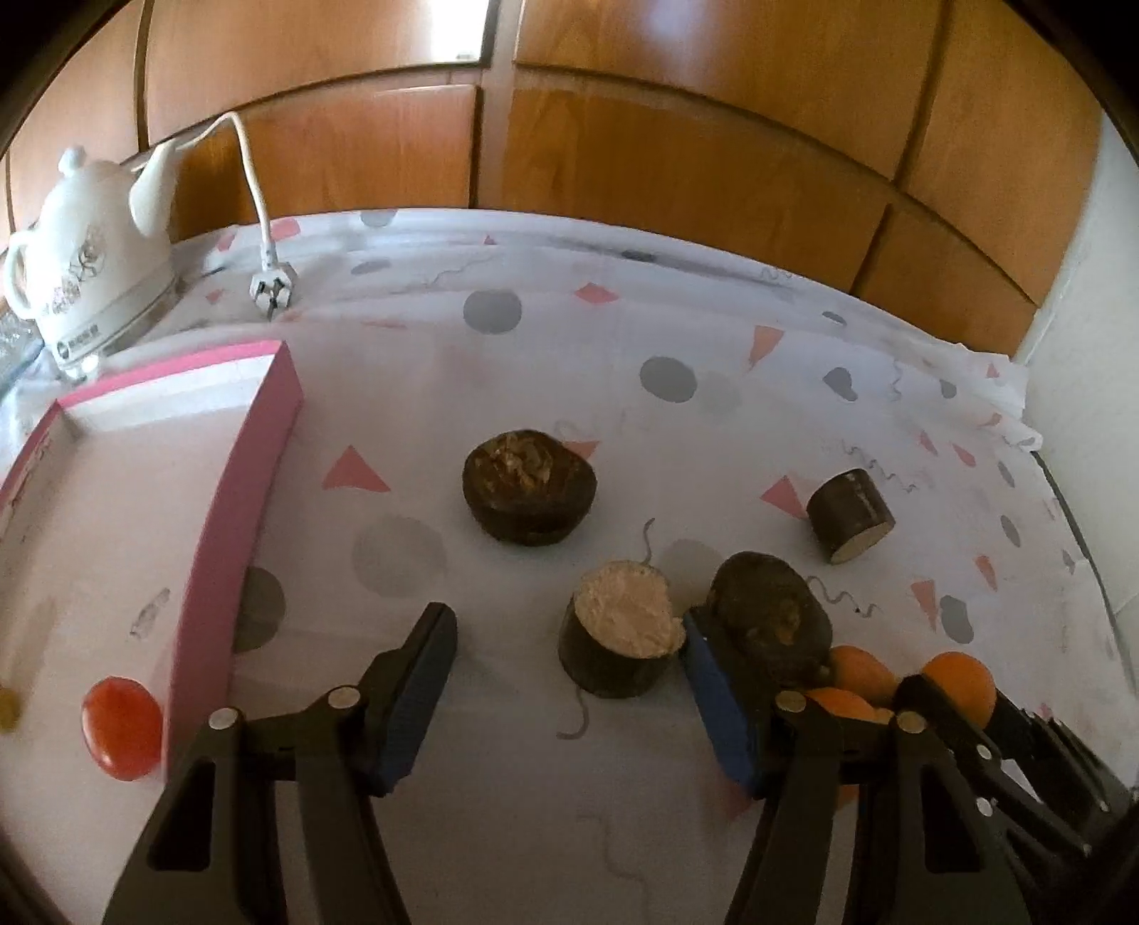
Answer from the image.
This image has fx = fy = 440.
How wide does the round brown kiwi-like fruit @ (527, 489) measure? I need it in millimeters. 43 millimeters
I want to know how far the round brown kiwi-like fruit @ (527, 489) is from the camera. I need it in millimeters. 135 millimeters
